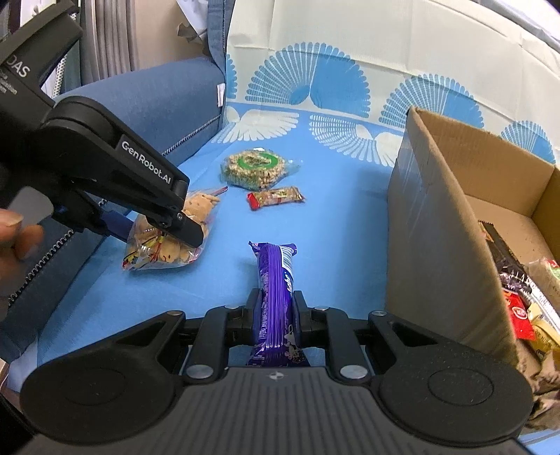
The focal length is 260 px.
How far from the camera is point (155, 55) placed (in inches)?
27.39

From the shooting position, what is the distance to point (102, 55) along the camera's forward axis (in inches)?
21.60

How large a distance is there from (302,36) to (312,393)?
615mm

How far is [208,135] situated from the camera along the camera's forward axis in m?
0.496

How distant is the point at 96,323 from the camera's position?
18.1 cm

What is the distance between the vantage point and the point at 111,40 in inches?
21.72

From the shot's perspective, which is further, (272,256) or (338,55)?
(338,55)

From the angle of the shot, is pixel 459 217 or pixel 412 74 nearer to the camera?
pixel 459 217

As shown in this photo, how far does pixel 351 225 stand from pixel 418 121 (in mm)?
142

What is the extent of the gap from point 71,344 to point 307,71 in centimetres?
60.7

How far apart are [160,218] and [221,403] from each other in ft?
0.426

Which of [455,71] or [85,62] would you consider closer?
[455,71]

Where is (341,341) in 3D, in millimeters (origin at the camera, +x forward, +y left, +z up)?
(72, -19, -32)

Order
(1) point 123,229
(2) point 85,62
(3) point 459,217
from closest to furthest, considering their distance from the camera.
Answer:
(3) point 459,217 < (1) point 123,229 < (2) point 85,62

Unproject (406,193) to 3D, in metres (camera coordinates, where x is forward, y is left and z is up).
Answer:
(0.229, -0.125, 0.041)

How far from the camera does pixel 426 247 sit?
146 mm

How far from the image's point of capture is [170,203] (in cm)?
13.1

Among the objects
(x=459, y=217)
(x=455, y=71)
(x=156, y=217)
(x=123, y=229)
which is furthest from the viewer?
(x=455, y=71)

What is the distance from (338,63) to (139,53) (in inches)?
29.58

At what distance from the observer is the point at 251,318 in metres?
0.097

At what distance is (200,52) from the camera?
0.613m

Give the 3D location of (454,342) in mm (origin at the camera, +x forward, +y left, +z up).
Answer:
(60, -53, -32)

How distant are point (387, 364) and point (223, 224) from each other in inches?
9.82
